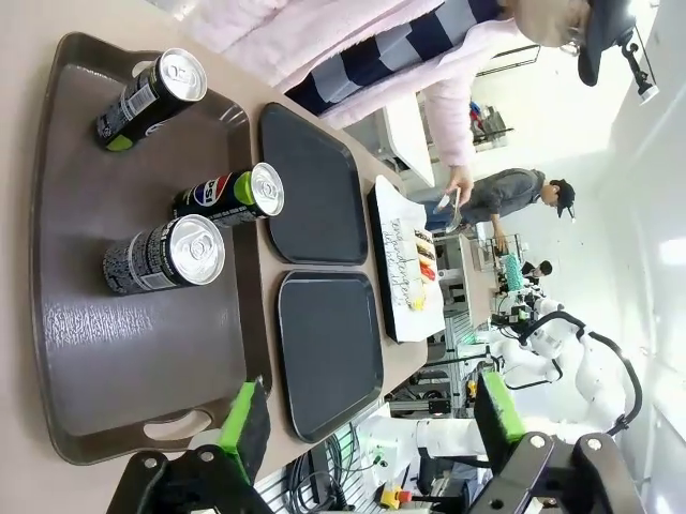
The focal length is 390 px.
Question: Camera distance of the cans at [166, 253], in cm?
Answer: roughly 24.8 cm

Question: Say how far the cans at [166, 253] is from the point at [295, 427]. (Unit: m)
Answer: roughly 0.358 m

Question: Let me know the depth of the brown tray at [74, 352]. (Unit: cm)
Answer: roughly 26.5 cm

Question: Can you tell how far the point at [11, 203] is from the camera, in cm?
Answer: roughly 22.9 cm

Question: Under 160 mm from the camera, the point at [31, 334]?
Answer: no

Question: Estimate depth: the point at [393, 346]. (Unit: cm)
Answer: roughly 91.3 cm

